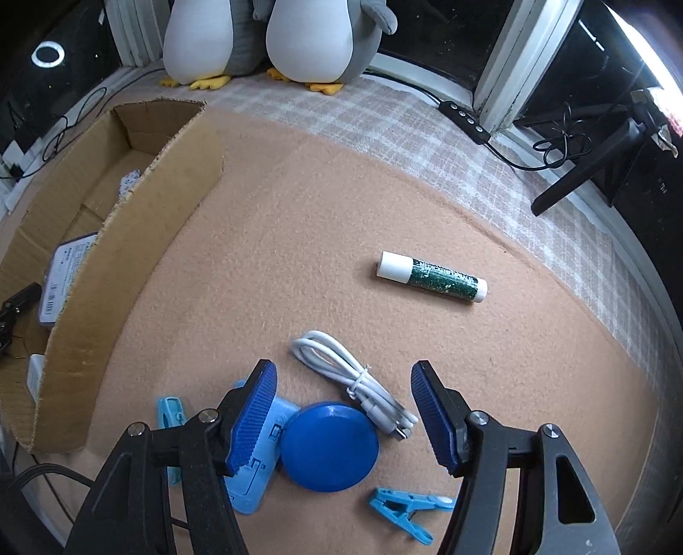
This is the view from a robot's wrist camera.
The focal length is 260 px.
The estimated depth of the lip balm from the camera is 15 cm.
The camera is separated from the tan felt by 16 cm.
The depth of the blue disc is 11 cm.
